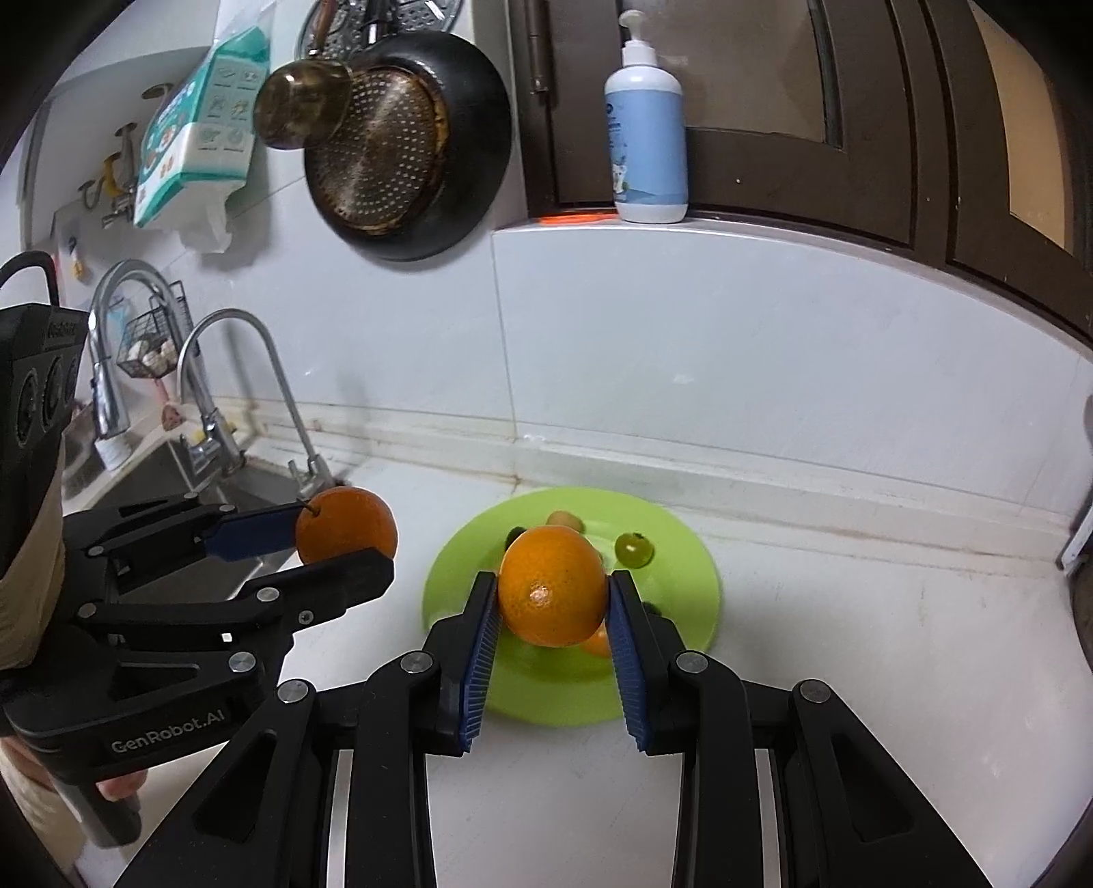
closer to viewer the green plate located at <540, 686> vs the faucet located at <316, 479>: The green plate.
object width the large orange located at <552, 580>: 0.03 metres.
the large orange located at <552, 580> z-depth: 0.10 metres.
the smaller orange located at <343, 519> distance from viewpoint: 0.13 metres.
